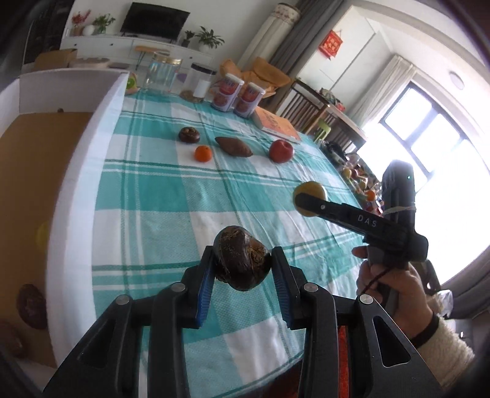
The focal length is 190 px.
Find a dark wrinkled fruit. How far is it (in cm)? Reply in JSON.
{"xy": [233, 147], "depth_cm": 40.0}
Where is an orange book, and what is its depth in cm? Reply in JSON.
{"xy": [271, 123], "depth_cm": 63.8}
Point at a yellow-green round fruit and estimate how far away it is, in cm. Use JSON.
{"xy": [312, 188], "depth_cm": 23.0}
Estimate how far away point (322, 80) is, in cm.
221.8
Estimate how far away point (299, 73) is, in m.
2.047
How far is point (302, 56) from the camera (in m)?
1.907
